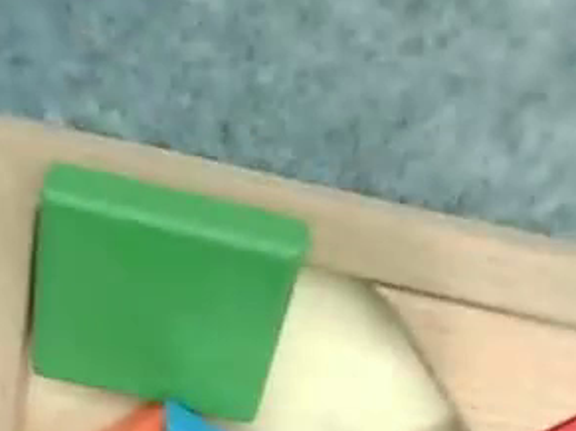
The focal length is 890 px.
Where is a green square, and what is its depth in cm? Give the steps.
Position in the image: (161, 285)
Opposite edges: (37, 264), (280, 322)
Apparent size = √((280 - 37)² + (322 - 264)²) = 250 px
True size ≈ 3.5 cm
Distance from the camera = focal length × true size / apparent size = 890 × 3.5 / 250 = 12.5 cm
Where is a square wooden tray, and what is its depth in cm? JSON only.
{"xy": [470, 283], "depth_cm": 13.0}
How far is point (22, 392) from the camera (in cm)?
14.5
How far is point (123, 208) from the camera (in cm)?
11.9
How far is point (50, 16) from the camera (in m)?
0.125
